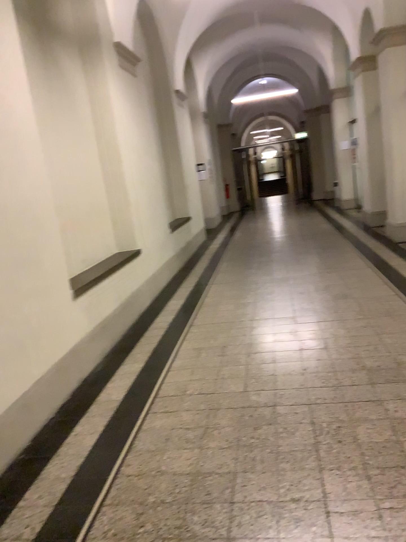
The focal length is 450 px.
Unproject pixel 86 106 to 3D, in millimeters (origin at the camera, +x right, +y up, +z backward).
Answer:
(-1208, 1665, -4711)

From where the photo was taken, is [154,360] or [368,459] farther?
[154,360]

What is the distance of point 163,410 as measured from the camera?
2.86 metres

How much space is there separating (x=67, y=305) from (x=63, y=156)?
57.7 inches

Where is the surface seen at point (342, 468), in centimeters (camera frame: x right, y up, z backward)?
(65, -94, -209)

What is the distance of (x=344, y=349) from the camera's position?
11.1ft

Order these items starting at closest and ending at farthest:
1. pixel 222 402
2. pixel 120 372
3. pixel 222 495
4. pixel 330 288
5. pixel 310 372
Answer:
pixel 222 495 → pixel 222 402 → pixel 310 372 → pixel 120 372 → pixel 330 288

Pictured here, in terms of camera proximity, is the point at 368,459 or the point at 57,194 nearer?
the point at 368,459

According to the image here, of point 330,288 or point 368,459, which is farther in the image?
point 330,288

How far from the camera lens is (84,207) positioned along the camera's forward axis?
439cm

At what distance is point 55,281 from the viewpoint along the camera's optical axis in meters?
3.16

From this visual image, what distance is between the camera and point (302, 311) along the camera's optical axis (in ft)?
14.3

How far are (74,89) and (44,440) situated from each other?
3.28 meters

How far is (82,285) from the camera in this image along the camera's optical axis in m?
3.66

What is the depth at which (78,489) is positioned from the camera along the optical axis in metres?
2.22

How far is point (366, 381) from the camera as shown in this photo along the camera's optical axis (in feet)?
9.38

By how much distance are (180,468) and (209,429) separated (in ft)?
1.14

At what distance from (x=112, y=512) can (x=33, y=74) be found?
113 inches

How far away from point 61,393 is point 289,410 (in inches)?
61.4

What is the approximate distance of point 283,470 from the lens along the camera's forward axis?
2141mm

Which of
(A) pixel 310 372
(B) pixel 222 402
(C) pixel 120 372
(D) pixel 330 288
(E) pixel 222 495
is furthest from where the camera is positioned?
(D) pixel 330 288

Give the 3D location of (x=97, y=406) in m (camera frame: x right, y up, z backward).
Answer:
(-0.71, -0.95, -3.04)

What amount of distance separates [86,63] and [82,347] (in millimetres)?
3153
